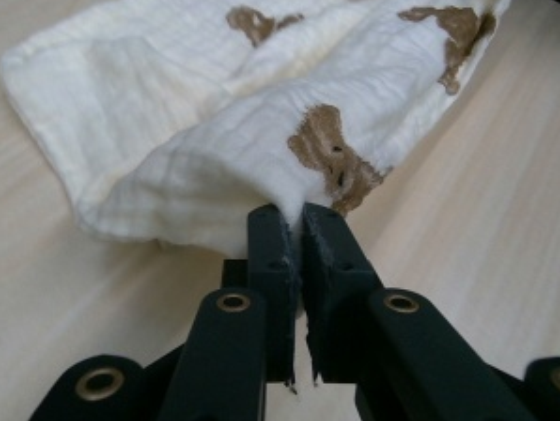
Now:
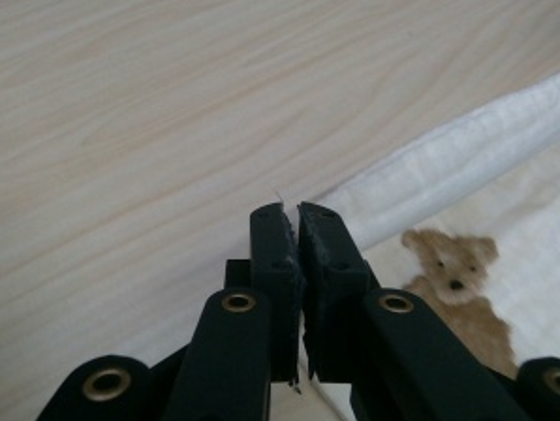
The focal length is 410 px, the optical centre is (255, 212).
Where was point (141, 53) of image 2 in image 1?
out of view
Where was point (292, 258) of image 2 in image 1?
on the gripper
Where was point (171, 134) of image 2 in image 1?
out of view
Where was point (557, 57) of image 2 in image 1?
out of view
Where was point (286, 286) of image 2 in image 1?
on the gripper
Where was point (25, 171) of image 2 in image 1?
out of view
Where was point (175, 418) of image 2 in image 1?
on the gripper
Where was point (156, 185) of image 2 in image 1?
out of view
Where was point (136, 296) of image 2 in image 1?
out of view
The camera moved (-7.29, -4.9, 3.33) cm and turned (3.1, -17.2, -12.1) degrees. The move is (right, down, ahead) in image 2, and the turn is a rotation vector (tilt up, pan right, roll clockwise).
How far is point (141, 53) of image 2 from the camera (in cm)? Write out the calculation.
Same point in image 1: out of view, so can't triangulate
Estimated depth ≈ 24.4 cm
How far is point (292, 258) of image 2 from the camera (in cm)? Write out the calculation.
Same point in image 1: it moves with the camera, so can't triangulate
Estimated depth ≈ 8.4 cm
